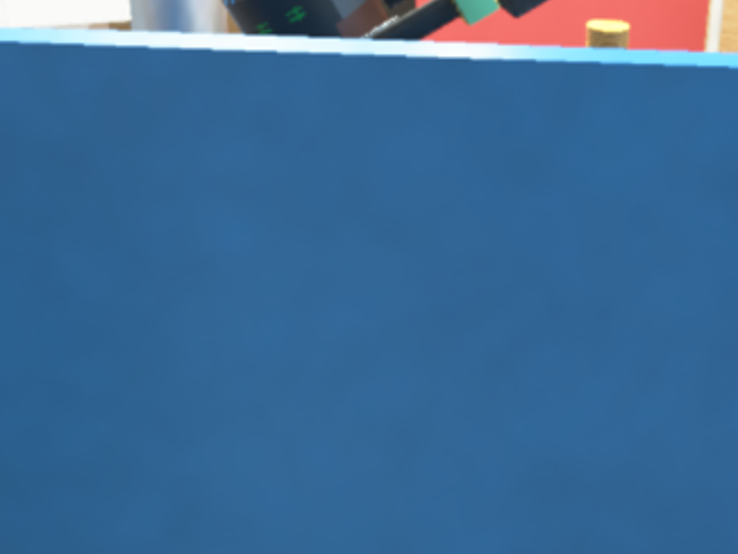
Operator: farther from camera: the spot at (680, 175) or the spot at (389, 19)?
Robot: spot at (389, 19)
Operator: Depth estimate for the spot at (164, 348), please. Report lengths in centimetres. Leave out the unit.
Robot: 57.6
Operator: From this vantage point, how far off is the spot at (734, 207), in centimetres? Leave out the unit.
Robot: 52.1
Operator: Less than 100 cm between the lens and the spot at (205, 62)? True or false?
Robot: True.
